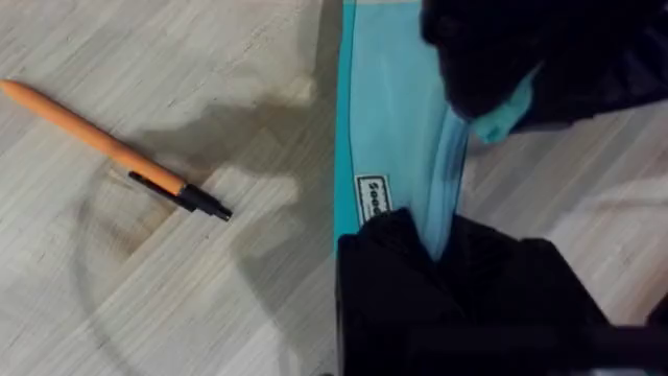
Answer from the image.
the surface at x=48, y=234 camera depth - 0.23 metres
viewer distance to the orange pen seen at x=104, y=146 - 0.22 metres
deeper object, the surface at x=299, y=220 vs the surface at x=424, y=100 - The surface at x=299, y=220
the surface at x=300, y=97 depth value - 0.25 metres
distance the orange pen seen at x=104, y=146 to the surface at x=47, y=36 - 0.07 metres
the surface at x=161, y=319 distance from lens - 0.24 metres
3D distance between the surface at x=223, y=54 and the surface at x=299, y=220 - 0.12 metres
